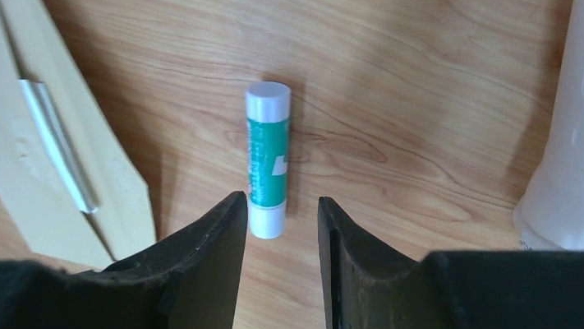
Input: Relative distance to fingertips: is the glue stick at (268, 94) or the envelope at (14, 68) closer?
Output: glue stick
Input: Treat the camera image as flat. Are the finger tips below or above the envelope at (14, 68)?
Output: below
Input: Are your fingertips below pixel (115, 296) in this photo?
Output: no
